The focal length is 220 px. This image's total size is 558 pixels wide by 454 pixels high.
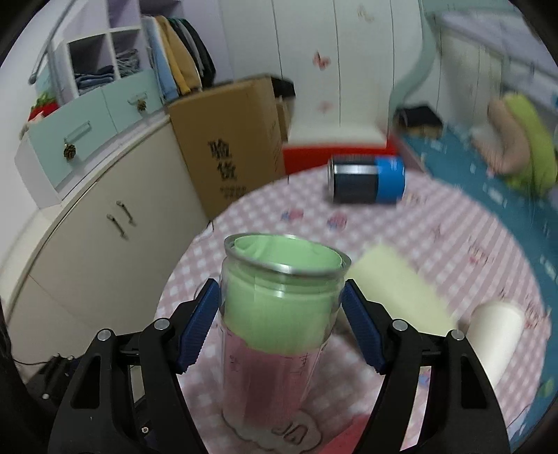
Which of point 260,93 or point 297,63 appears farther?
point 297,63

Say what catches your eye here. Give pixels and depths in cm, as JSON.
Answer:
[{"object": "cup", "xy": [275, 314], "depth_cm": 9.3}]

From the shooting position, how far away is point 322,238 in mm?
281

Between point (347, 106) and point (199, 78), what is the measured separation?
101.8 cm

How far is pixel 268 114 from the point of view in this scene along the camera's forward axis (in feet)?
2.94

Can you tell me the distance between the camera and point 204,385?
0.531ft

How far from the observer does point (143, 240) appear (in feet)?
2.48

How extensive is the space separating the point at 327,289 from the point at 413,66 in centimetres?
172.4

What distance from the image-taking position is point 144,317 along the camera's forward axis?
28.05 inches

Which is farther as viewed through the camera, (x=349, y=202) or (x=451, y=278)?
(x=349, y=202)

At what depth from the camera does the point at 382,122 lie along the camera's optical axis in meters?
1.36

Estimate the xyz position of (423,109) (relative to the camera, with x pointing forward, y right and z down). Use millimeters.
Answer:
(1035, 973, -789)

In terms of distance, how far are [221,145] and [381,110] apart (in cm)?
119.3

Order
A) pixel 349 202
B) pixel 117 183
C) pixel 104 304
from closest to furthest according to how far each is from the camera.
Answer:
pixel 349 202 < pixel 104 304 < pixel 117 183

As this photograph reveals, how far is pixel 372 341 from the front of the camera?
70 mm

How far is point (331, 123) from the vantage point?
1.44 metres

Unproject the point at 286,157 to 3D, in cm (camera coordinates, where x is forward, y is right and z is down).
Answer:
(126.6, 5.1, -42.5)

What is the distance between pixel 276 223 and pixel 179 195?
33.71 inches
